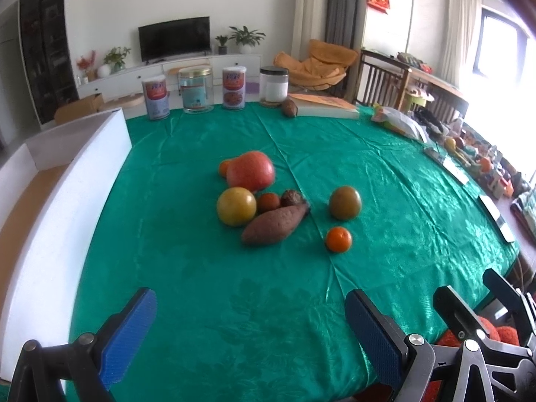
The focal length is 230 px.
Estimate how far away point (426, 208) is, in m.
0.337
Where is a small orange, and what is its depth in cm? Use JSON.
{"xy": [339, 239], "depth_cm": 26.2}
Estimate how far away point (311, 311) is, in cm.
22.4
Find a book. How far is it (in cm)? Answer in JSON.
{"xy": [323, 105], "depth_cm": 56.7}
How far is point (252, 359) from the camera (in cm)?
19.1
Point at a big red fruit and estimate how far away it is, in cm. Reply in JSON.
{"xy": [250, 169], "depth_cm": 30.1}
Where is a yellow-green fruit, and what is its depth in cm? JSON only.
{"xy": [236, 206], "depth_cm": 27.6}
